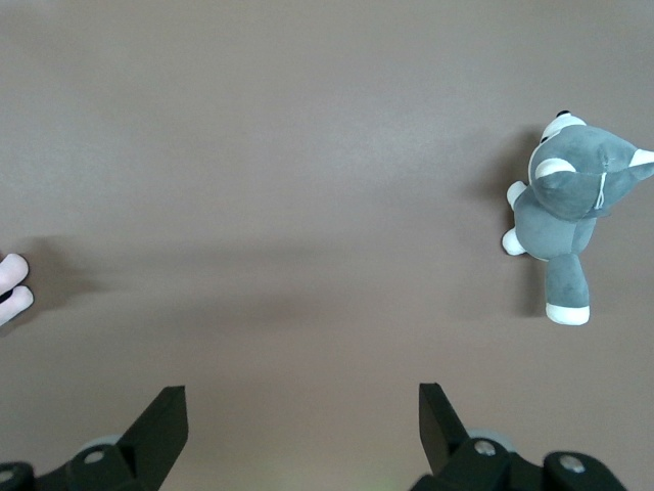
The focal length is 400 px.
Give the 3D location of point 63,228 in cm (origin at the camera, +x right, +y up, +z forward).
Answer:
(-42.2, 2.9, 62.3)

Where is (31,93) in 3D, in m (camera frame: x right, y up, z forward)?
(-0.452, 0.233, 0.594)

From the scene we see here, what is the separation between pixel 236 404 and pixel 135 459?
59.4 centimetres

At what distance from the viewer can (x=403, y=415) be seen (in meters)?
0.659

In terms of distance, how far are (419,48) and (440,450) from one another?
1.917ft

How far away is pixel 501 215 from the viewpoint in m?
0.608

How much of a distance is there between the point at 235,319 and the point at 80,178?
12.89 inches

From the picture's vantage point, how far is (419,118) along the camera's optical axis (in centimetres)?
59.0

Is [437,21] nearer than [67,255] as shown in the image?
Yes

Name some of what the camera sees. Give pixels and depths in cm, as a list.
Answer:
- table (302,404): 65.9 cm

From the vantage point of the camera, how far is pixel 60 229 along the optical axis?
624 mm

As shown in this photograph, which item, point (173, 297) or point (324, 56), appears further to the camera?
point (173, 297)

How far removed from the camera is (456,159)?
23.53 inches

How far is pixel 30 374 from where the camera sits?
0.659 m

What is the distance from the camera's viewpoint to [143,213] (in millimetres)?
618

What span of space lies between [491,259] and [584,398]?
11.33 inches

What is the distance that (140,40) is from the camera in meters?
0.581
